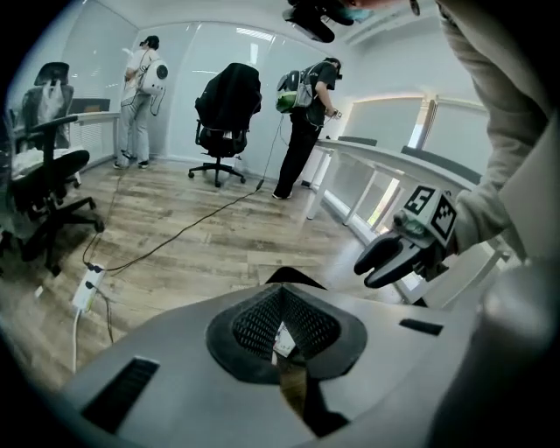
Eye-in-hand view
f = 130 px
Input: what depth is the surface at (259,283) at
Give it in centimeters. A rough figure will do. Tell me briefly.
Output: The surface at (259,283) lies at roughly 58 cm from the camera.
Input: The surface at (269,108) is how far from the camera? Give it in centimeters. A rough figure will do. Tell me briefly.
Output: The surface at (269,108) has a depth from the camera of 166 cm.
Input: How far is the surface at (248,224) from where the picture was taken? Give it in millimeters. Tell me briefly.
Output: The surface at (248,224) appears at a camera distance of 945 mm.
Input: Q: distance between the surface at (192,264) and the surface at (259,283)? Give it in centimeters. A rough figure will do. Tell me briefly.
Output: The surface at (192,264) and the surface at (259,283) sit about 33 cm from each other.
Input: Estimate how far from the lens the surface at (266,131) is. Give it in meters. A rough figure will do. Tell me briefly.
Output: From the lens, the surface at (266,131) is about 1.86 m away.
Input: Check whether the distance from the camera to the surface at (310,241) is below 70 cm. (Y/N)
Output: N
